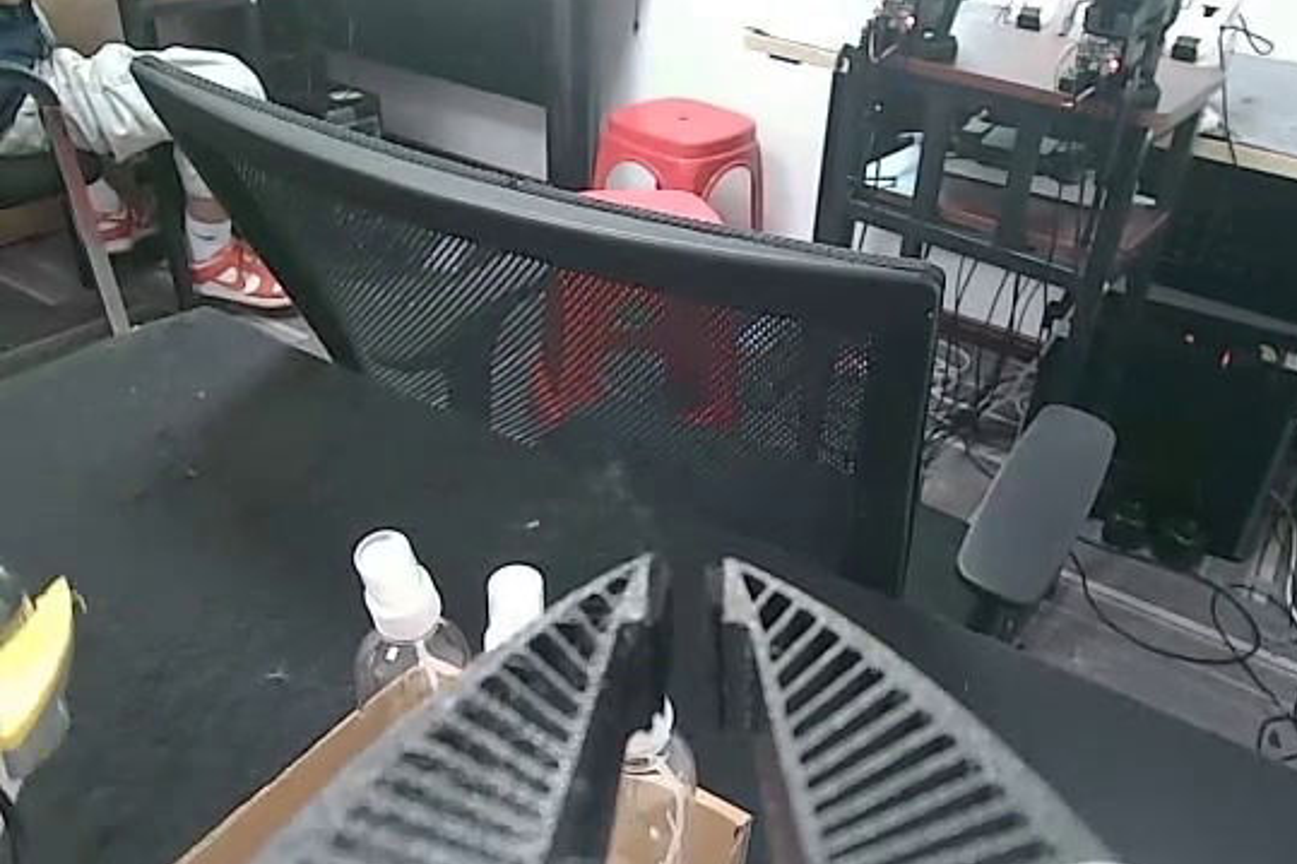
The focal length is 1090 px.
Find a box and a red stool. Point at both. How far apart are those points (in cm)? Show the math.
Box: at (718, 829), depth ≈ 37.7 cm
Red stool: at (687, 143), depth ≈ 185.4 cm
Offset in the image plane ≈ 58.4 cm
Depth offset = 185.4 − 37.7 = 147.7 cm
Straight-line distance = √(offset in the image plane² + depth offset²) = √(58.4² + 147.7²) = 158.8 cm
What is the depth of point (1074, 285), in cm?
112.1
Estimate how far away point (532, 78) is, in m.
2.080
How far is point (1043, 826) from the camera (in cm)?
8.6
